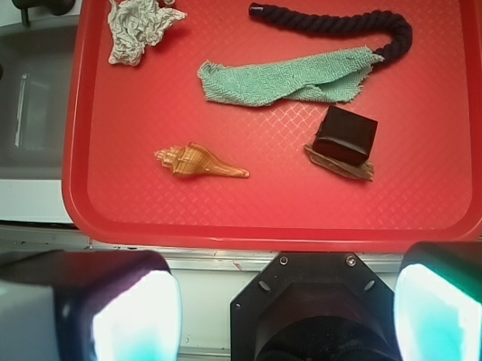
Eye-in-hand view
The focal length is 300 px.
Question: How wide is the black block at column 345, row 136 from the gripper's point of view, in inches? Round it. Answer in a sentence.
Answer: To fit around the black block at column 345, row 136, the fingers should spread 2 inches.

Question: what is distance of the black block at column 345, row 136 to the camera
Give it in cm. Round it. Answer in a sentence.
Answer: Looking through the camera, the black block at column 345, row 136 is about 26 centimeters away.

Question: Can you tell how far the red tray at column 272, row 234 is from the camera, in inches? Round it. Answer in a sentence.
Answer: Measured from the camera, the red tray at column 272, row 234 is 11 inches away.

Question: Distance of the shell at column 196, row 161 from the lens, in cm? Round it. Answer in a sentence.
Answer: Measured from the camera, the shell at column 196, row 161 is 27 centimeters away.

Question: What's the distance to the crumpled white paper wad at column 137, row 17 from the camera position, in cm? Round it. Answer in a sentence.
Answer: The distance from the camera to the crumpled white paper wad at column 137, row 17 is 28 centimeters.

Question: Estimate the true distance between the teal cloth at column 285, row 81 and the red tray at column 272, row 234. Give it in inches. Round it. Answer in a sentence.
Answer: The direct distance between the teal cloth at column 285, row 81 and the red tray at column 272, row 234 works out to 6 inches.

